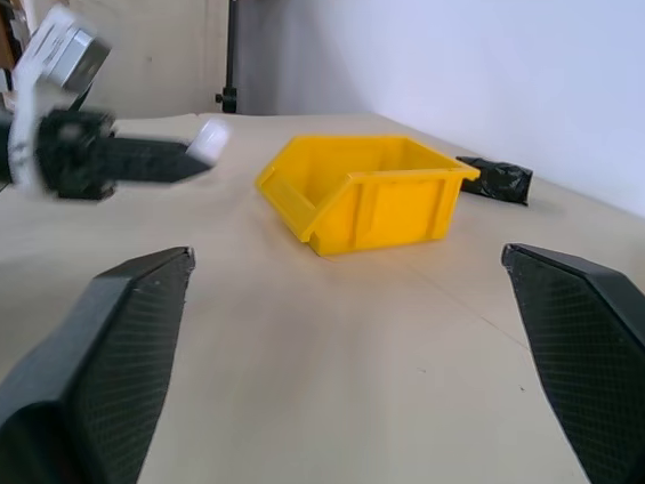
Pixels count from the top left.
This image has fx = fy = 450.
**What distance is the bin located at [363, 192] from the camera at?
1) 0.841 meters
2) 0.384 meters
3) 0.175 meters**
2

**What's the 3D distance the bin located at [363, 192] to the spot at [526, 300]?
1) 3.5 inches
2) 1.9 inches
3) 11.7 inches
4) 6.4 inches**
3

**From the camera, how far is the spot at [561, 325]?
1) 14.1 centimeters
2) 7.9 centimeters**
2

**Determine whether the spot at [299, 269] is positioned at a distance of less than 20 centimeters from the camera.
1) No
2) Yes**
1

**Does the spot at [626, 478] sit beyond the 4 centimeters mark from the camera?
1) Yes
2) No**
1

